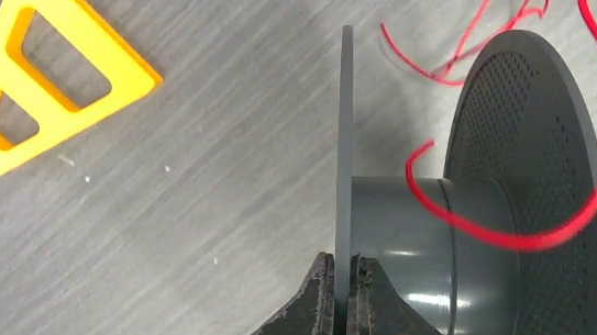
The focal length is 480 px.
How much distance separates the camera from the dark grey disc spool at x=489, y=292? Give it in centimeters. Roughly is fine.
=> ~17 centimeters
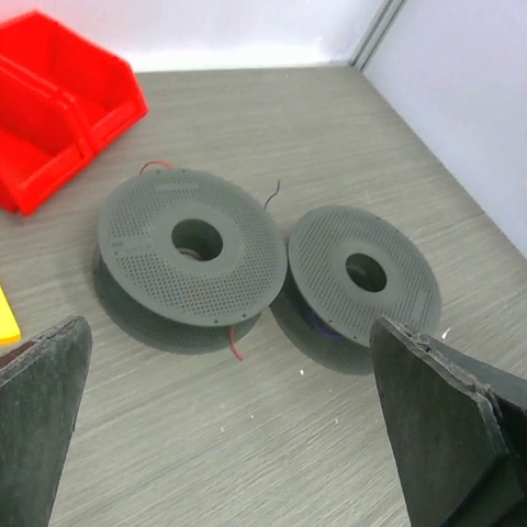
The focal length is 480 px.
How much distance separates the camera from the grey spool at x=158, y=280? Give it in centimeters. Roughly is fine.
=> ~45 centimeters
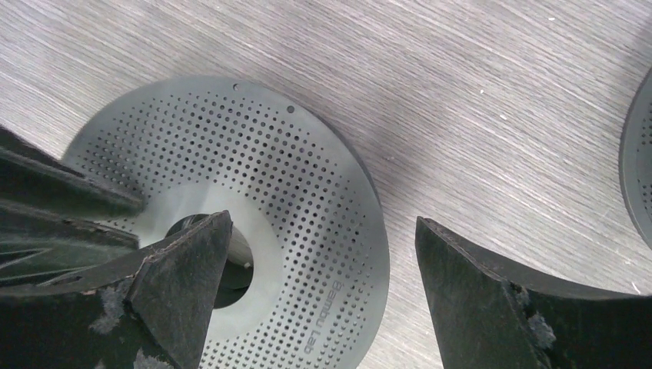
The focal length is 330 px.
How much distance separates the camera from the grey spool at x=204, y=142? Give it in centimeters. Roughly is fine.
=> ~17 centimeters
